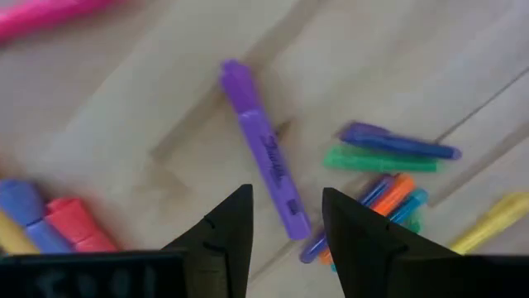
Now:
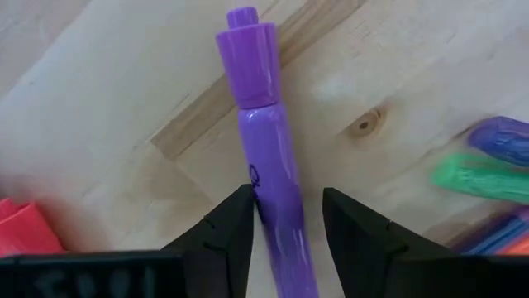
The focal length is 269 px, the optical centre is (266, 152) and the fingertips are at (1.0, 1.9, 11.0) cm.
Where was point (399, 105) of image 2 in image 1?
[297, 121]
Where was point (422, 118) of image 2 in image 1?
[312, 127]
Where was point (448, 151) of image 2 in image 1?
[331, 145]
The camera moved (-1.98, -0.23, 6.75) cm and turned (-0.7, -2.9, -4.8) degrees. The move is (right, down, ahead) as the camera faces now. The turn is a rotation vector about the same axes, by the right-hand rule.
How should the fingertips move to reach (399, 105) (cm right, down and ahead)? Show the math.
Same point in image 1: (297, 121)
Lens distortion: small
With the camera's turn undone = (297, 121) rotated by (0.7, 2.9, 4.8) degrees = (314, 121)
Parallax in x = 314 - 399 = -85 px
Pixels from centre = 314 - 266 = 48 px
Depth = (focal length · move right - pixels from centre · move ahead) / parallax = (269 · (-1.98) - 48 · 6.75) / (-85) = (-532.62 - 324) / (-85) = -856.62 / (-85) = 10.1 cm
Right of the camera = (x - centre x) · depth / focal length = (399 - 266) · 10.1 / 269 = 5.0 cm
Down from the camera = (y - centre y) · depth / focal length = (105 - 152) · 10.1 / 269 = -1.8 cm
Offset = (right, down, depth) - fingertips = (5.0, -1.8, 10.1) - (1.0, 1.9, 11.0) = (4.0, -3.7, -0.9) cm
Is that point where the fingertips would close? no
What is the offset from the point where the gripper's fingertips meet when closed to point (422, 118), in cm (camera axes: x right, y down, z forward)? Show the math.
Same point in image 1: (312, 127)
Lens distortion: small
With the camera's turn undone = (312, 127) rotated by (0.7, 2.9, 4.8) degrees = (328, 128)
Parallax in x = 328 - 422 = -94 px
Pixels from centre = 328 - 266 = 62 px
Depth = (focal length · move right - pixels from centre · move ahead) / parallax = (269 · (-1.98) - 62 · 6.75) / (-94) = (-532.62 - 418.5) / (-94) = -951.12 / (-94) = 10.1 cm
Right of the camera = (x - centre x) · depth / focal length = (422 - 266) · 10.1 / 269 = 5.9 cm
Down from the camera = (y - centre y) · depth / focal length = (118 - 152) · 10.1 / 269 = -1.3 cm
Offset = (right, down, depth) - fingertips = (5.9, -1.3, 10.1) - (1.0, 1.9, 11.0) = (4.9, -3.2, -0.9) cm
Is that point where the fingertips would close? no
